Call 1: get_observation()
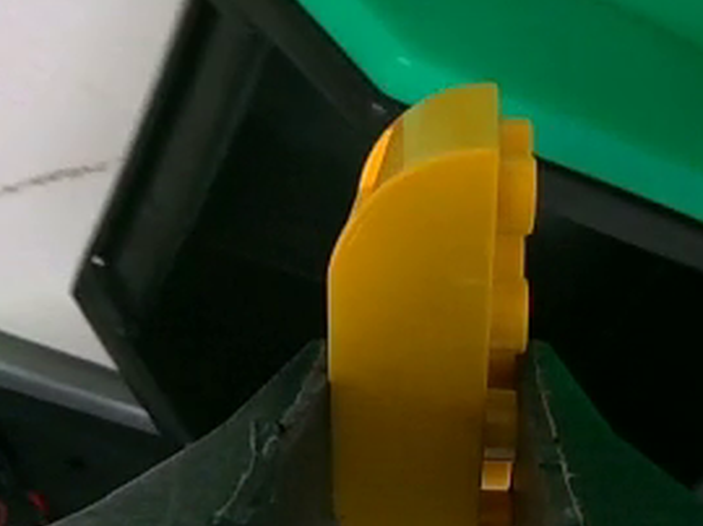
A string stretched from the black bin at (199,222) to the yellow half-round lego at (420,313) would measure fourteen centimetres.
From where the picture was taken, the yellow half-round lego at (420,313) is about twelve centimetres away.
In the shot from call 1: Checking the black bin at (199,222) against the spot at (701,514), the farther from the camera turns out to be the black bin at (199,222).
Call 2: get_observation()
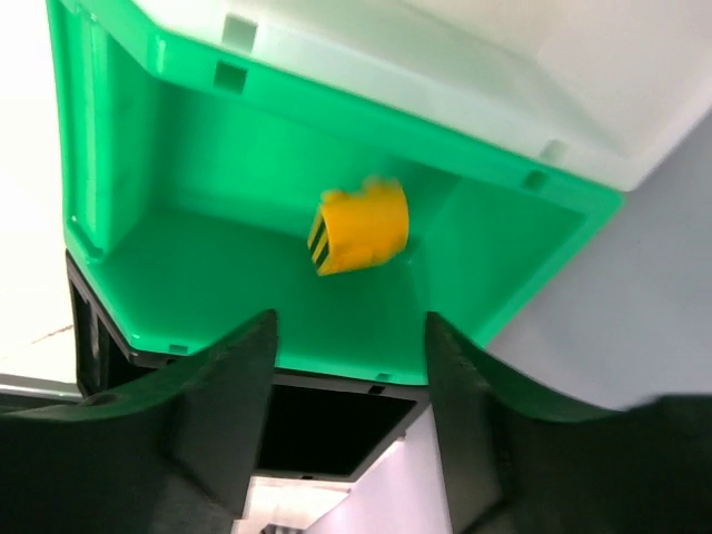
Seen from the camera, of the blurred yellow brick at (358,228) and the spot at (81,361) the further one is the spot at (81,361).
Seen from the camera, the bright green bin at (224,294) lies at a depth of nineteen centimetres.
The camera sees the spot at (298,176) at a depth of twenty-one centimetres.
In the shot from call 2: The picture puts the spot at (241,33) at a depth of ten centimetres.
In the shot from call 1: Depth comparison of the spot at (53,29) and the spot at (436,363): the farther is the spot at (53,29).
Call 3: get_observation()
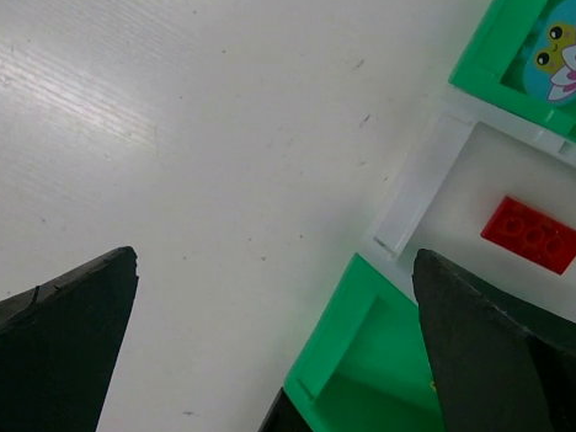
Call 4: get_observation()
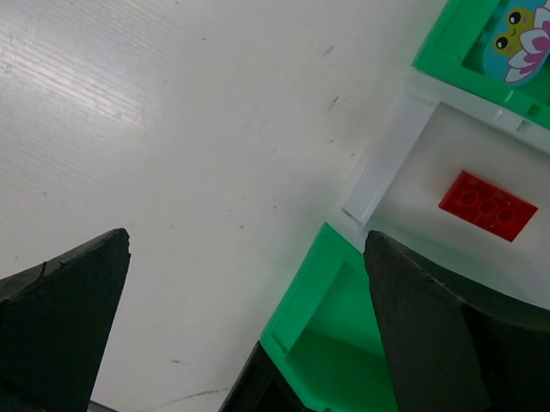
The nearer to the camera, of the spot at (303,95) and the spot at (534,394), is the spot at (534,394).
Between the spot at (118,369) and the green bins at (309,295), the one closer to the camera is the green bins at (309,295).
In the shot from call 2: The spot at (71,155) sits sixteen centimetres from the camera.
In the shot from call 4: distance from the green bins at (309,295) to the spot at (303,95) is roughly fifteen centimetres
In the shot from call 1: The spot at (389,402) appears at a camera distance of thirteen centimetres.
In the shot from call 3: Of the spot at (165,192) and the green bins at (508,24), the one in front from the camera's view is the green bins at (508,24).
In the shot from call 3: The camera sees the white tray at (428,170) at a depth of twenty-nine centimetres.
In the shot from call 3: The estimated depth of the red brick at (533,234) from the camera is thirty-two centimetres.
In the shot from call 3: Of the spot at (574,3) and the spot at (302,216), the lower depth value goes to the spot at (574,3).
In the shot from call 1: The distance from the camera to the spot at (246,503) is nine centimetres.
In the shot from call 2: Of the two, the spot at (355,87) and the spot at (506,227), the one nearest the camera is the spot at (355,87).
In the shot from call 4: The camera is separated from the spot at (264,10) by twenty-seven centimetres.
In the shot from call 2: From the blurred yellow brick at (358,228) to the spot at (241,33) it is eleven centimetres.
